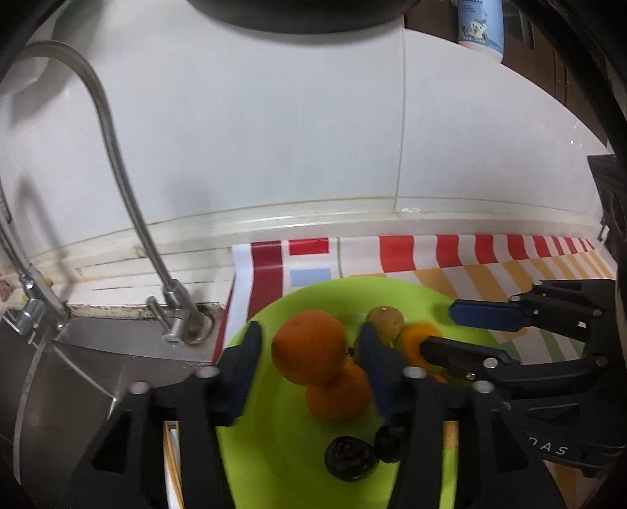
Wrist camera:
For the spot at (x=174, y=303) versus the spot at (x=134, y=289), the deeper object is the spot at (x=134, y=289).
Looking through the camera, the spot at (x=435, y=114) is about 18 cm away.
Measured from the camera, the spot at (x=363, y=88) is 17 cm away.
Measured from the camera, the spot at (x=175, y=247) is 25 cm away.
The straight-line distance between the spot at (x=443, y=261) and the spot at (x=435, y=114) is 16 cm.
